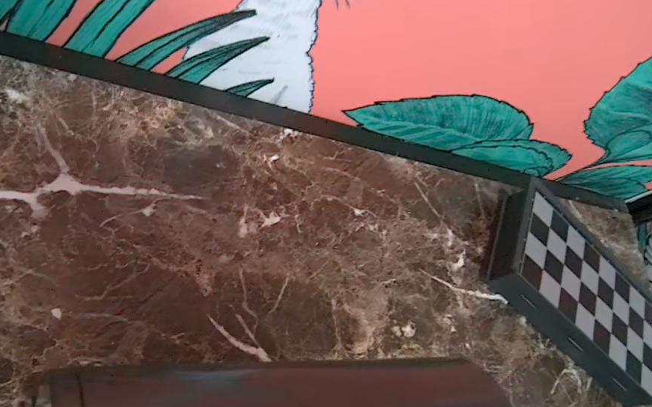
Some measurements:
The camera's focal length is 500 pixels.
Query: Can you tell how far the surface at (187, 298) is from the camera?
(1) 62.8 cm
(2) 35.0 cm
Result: (2) 35.0 cm
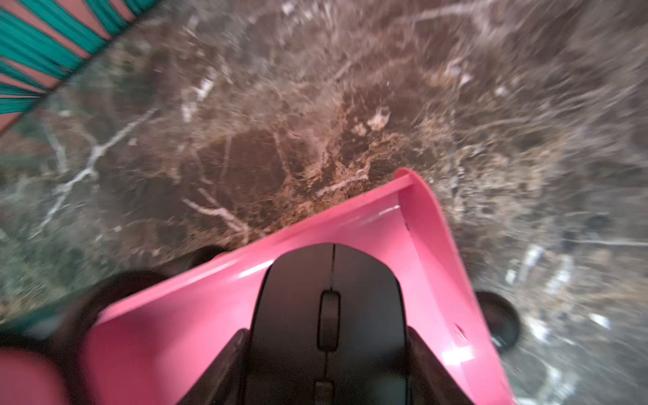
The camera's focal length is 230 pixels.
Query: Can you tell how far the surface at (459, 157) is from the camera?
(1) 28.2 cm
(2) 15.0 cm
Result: (2) 15.0 cm
